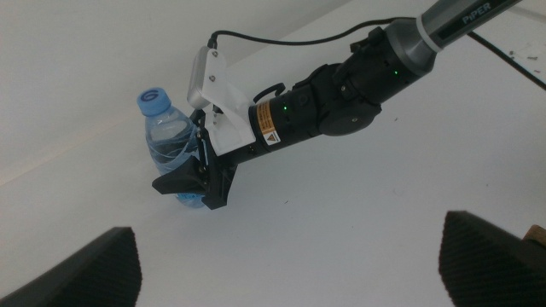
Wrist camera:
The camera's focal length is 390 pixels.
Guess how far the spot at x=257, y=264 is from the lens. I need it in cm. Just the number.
45.9

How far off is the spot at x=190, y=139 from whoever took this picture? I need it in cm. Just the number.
43.9

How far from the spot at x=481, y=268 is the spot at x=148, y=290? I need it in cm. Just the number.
41.9

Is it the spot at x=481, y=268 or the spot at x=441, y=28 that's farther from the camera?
spot at x=441, y=28

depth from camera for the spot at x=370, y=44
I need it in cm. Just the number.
35.9

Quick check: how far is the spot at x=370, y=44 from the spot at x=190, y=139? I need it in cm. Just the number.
21.8

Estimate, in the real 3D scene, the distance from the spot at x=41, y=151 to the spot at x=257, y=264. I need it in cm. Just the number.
40.7

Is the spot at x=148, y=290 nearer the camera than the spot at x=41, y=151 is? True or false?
true

